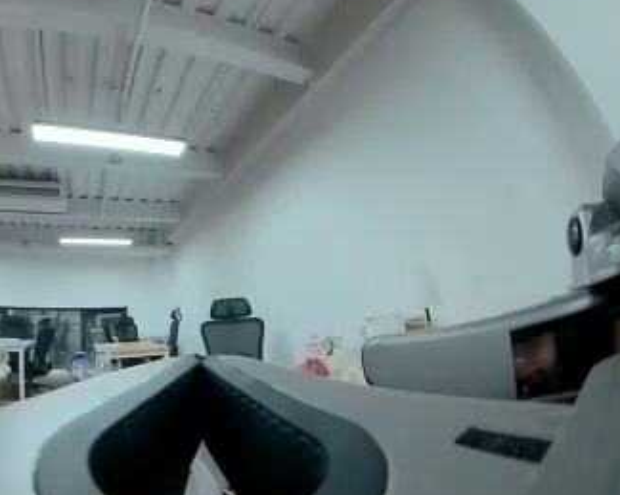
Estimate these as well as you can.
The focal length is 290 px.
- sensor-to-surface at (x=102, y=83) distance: 5.6 ft
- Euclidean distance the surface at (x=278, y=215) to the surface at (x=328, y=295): 2.9 ft
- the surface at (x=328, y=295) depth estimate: 7.5 ft
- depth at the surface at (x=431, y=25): 5.0 ft
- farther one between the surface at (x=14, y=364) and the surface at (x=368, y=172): the surface at (x=14, y=364)
